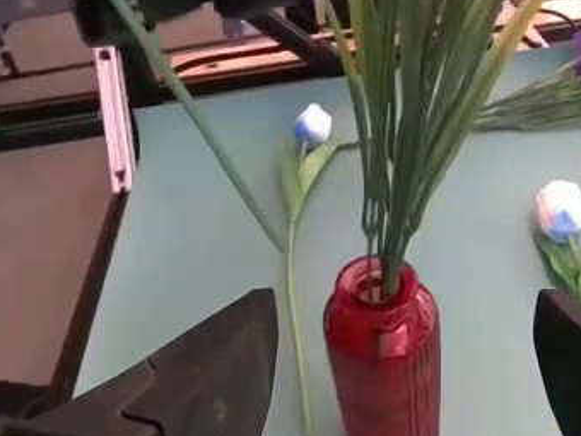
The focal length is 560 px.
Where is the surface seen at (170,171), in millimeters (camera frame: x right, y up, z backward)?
(-114, 45, -553)

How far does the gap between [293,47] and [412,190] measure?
1.388 feet

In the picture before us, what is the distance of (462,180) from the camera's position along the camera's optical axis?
0.471m

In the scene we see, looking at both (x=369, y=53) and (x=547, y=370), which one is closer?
(x=547, y=370)

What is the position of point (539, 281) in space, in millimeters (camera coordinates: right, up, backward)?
(177, -45, -374)

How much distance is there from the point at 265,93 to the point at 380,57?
1.547ft

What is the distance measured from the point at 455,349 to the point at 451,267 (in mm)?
72

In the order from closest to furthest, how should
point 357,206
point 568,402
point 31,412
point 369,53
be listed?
point 568,402
point 369,53
point 31,412
point 357,206

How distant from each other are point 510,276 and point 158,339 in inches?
10.05

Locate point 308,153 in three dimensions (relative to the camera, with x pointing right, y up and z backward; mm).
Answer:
(19, 62, -530)

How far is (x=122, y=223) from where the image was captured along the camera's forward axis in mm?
510

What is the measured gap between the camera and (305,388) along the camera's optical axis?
349 millimetres

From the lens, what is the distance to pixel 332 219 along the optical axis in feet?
1.521

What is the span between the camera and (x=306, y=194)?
1.600 ft

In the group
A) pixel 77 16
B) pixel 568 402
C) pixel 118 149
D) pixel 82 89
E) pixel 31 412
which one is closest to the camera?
pixel 568 402

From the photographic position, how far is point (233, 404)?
81mm

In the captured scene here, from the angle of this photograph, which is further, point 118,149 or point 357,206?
point 118,149

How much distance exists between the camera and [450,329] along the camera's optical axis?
360 mm

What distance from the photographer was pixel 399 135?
0.182m

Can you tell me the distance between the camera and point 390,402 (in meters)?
0.243

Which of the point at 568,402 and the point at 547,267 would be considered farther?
the point at 547,267

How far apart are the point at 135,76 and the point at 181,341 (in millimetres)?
554

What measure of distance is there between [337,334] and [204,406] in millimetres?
168
